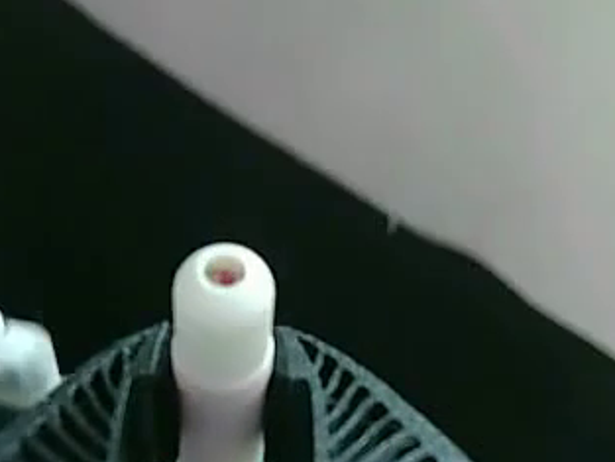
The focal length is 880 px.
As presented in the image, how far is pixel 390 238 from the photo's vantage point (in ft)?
1.53

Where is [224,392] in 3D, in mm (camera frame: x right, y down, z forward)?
(-11, 22, 121)

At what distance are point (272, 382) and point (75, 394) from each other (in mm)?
27

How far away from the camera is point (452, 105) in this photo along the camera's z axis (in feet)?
1.40

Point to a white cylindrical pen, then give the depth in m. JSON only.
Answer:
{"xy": [223, 327], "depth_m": 0.115}

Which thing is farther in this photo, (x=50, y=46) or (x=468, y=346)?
(x=50, y=46)

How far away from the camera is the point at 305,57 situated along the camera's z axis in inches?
18.86

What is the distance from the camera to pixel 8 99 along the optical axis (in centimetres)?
52.2

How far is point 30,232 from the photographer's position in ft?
1.46

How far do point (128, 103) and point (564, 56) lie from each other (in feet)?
0.87

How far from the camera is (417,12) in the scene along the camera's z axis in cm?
41.5

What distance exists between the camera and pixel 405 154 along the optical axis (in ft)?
1.52

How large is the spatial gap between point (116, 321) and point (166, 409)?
0.968 feet

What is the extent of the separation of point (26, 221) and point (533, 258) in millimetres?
255

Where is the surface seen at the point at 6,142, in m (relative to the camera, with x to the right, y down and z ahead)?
(-0.169, -0.050, 0.494)

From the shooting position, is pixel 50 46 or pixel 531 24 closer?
pixel 531 24

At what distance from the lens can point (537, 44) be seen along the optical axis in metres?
0.38
